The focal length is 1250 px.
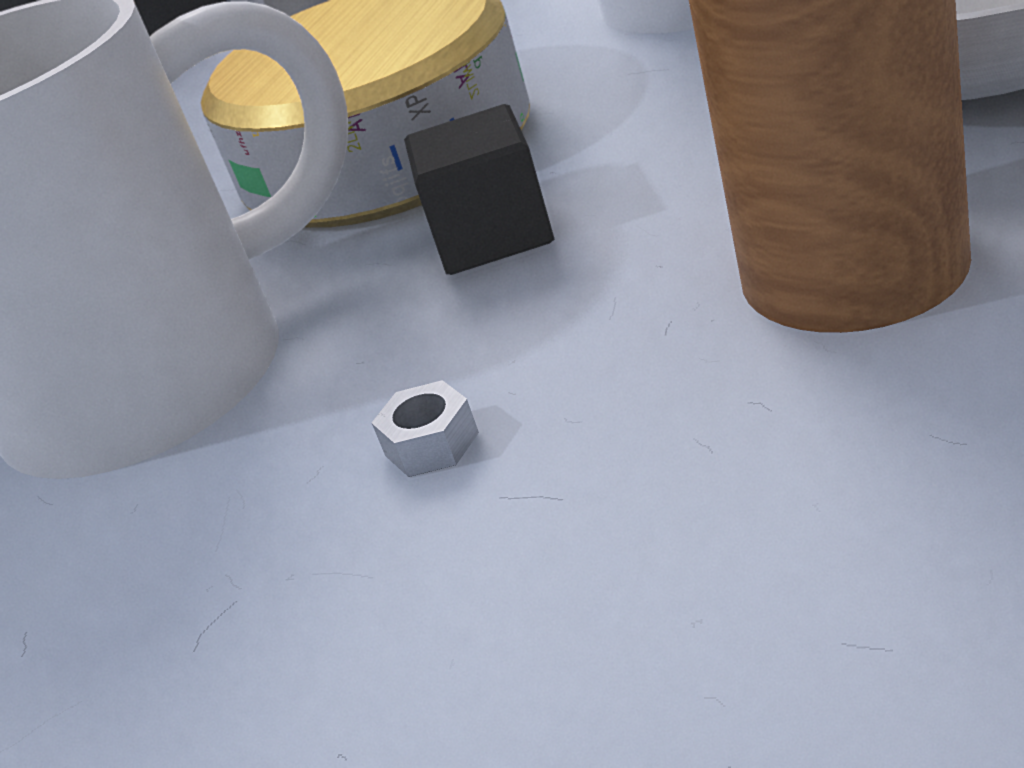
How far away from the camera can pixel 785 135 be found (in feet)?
0.69

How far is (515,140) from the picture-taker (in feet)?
0.90

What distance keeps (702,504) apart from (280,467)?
8.6cm

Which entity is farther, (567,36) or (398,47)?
(567,36)

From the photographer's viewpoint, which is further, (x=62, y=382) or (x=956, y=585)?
(x=62, y=382)

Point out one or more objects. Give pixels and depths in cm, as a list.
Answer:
- block (478,189): 27.5 cm
- can (385,93): 30.0 cm

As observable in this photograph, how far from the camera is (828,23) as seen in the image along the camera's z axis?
0.20 meters

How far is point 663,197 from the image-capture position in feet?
0.95

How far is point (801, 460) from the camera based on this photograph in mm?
206

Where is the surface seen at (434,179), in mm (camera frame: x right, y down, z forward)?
(-17, -45, 272)

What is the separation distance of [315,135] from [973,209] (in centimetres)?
14.3

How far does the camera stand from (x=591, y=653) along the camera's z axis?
185 mm

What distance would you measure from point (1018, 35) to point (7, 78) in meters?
0.21

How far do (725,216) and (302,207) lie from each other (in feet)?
0.32

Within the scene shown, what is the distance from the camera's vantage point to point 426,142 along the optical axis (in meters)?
0.28

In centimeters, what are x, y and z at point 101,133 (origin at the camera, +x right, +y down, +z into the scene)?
(-7.6, -4.6, 23.0)

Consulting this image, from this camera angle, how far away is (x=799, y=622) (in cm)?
17.9

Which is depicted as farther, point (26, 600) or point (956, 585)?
point (26, 600)
